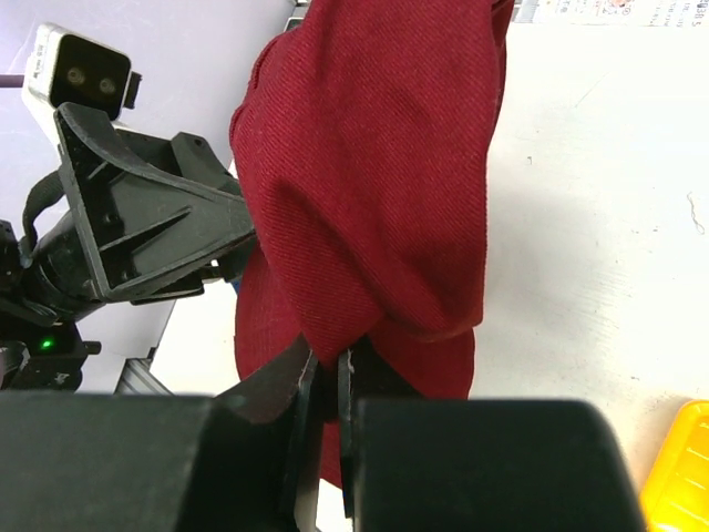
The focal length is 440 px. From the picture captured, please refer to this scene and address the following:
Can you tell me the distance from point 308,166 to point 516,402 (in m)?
0.075

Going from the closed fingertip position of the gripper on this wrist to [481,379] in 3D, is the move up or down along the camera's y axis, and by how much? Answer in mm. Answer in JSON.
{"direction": "down", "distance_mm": 105}

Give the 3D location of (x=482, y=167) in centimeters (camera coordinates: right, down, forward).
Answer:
(2.9, -2.4, 9.8)

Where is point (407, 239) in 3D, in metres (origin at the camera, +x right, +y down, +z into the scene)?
(0.013, -0.008, 0.106)

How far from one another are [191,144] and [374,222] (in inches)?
8.21

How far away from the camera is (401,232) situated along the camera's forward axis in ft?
0.347

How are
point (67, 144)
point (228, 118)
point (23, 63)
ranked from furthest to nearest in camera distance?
point (228, 118)
point (23, 63)
point (67, 144)

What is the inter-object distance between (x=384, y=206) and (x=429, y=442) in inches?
3.13

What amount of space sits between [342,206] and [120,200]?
16.1 cm

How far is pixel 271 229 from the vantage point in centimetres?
9.8

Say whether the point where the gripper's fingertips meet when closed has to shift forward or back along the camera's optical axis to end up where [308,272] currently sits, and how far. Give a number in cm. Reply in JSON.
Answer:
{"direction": "back", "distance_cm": 4.8}

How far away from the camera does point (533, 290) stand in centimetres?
47.9

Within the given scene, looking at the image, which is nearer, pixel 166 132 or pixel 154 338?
pixel 166 132

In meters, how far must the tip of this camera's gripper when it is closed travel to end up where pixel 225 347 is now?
0.617

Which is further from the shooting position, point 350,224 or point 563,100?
point 563,100

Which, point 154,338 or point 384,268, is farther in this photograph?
point 154,338

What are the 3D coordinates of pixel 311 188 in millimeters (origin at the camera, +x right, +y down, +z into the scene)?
(-10, -19, 97)

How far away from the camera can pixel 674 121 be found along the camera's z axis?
17.19 inches

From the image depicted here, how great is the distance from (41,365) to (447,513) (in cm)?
32.9

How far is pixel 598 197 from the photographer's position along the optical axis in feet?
1.510

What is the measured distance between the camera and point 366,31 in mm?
100

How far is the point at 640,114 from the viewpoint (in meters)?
0.453

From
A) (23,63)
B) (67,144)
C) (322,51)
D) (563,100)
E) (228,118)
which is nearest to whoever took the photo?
(322,51)

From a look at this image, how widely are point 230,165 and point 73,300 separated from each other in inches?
22.50

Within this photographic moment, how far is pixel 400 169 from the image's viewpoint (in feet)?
0.340

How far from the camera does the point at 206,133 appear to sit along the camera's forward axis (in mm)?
783

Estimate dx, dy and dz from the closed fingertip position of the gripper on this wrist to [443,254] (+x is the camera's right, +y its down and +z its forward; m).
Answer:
(0.028, -0.021, -0.043)
